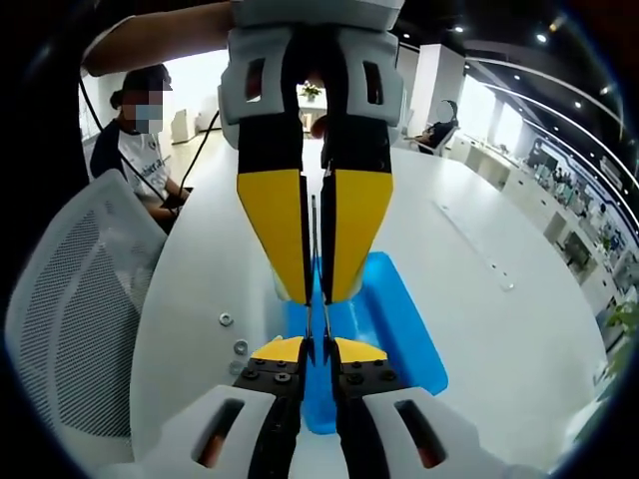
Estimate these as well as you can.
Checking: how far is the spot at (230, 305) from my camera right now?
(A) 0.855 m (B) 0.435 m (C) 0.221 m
(C)
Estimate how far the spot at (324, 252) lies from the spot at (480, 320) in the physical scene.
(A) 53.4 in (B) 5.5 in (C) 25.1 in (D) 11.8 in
(D)
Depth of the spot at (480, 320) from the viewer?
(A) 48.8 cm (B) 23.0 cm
(B)
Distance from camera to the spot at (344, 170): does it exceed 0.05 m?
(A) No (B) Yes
(B)
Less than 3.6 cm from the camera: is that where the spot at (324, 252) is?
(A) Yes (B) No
(B)
